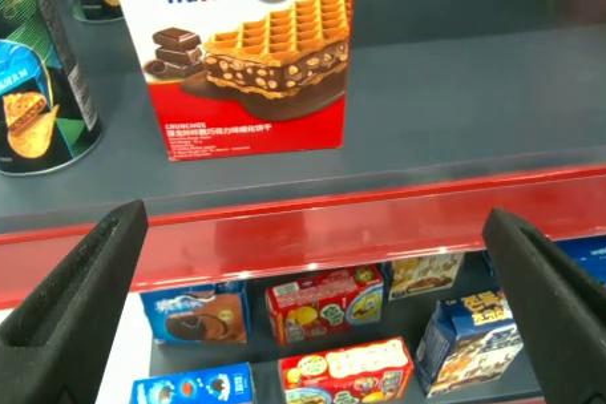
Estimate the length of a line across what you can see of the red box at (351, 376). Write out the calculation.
Actual size ≈ 14.8 cm
Edges: (284, 389), (412, 365)
Size in pixels = √((412 - 284)² + (389 - 365)²) = 130 px
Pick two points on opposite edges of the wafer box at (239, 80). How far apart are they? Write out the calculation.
Actual size ≈ 9.3 cm
Edges: (146, 80), (346, 80)
Size in pixels = 346 - 146 = 200 px
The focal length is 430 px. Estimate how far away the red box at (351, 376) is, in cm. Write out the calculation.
Depth = focal length × actual size / size in pixels = 430 × 14.8 / 130 = 49.0 cm
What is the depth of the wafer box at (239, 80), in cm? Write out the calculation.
Depth = focal length × actual size / size in pixels = 430 × 9.3 / 200 = 20.0 cm
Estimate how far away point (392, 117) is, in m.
0.252
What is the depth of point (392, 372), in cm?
48.8
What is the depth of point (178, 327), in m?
0.573
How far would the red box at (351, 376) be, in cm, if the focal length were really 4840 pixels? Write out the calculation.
Depth = focal length × actual size / size in pixels = 4840 × 14.8 / 130 = 551.0 cm
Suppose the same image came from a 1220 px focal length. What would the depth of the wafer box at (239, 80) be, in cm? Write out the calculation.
Depth = focal length × actual size / size in pixels = 1220 × 9.3 / 200 = 56.7 cm
